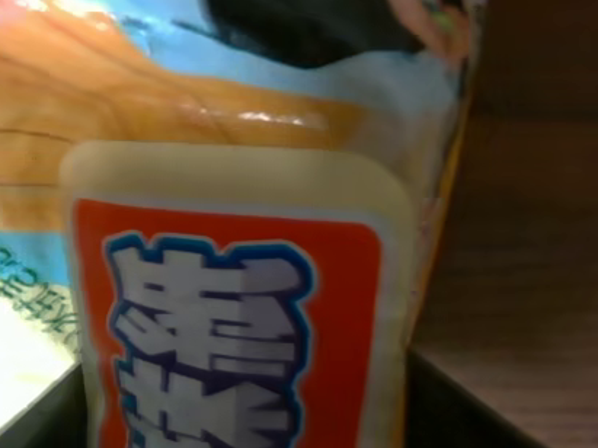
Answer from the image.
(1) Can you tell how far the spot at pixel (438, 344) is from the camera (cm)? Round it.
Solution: 11 cm
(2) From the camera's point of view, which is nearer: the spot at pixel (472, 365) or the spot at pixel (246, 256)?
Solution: The spot at pixel (246, 256)
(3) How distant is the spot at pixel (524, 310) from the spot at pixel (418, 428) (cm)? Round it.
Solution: 5 cm
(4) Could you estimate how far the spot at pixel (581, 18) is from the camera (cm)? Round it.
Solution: 10 cm
